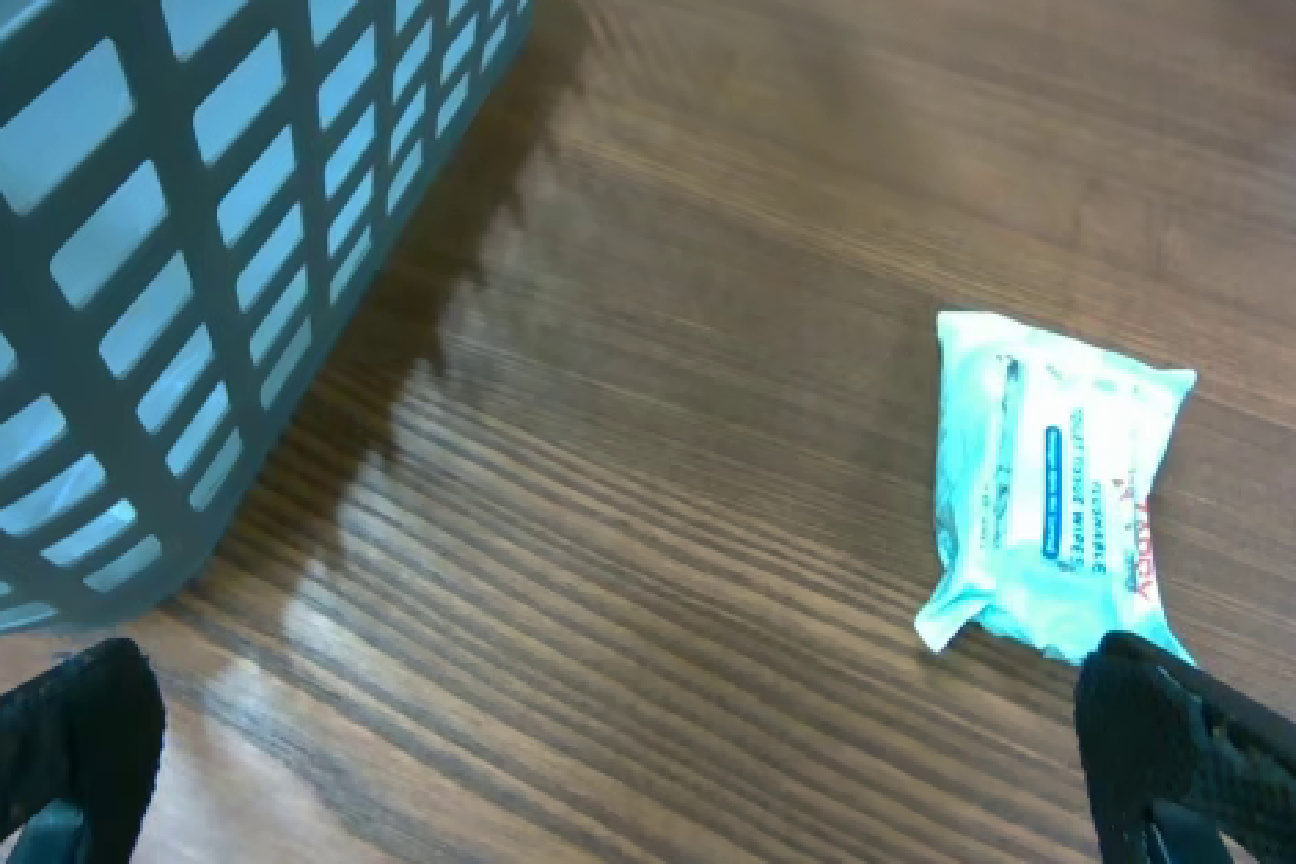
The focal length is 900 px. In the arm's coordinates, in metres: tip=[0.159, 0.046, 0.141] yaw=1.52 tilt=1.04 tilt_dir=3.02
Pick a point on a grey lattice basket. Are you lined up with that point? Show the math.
Grey lattice basket: pixel (116, 81)
Spot straight below the gripper: (541, 839)
Offset right in the image ~ -0.074 m
Offset up in the image ~ 0.079 m
Image right, in the arm's axes = (cos(yaw), sin(yaw)) = (cos(1.52), sin(1.52)) = (0.051, 0.999)
Image up, in the arm's axes = (-sin(yaw), cos(yaw)) = (-0.999, 0.051)
Move = offset right * image right + offset up * image up = -0.074 * (0.051, 0.999) + 0.079 * (-0.999, 0.051) = (-0.083, -0.070) m
New position = tip + move = (0.159, 0.046) + (-0.083, -0.070) = (0.076, -0.024) m
Length of the move = sqrt((-0.083)**2 + (-0.070)**2) = 0.109 m
Lined up (within 0.02 m)? 0.109 >= 0.02, so no
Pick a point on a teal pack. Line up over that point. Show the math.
Teal pack: pixel (1057, 411)
Spot straight below the gripper: (541, 839)
Offset right in the image ~ 0.152 m
Offset up in the image ~ 0.120 m
Image right, in the arm's axes = (cos(yaw), sin(yaw)) = (cos(1.52), sin(1.52)) = (0.051, 0.999)
Image up, in the arm's axes = (-sin(yaw), cos(yaw)) = (-0.999, 0.051)
Move = offset right * image right + offset up * image up = 0.152 * (0.051, 0.999) + 0.120 * (-0.999, 0.051) = (-0.112, 0.158) m
New position = tip + move = (0.159, 0.046) + (-0.112, 0.158) = (0.047, 0.204) m
Length of the move = sqrt((-0.112)**2 + 0.158**2) = 0.194 m
Lined up before the move (within 0.02 m)? 0.194 >= 0.02, so no
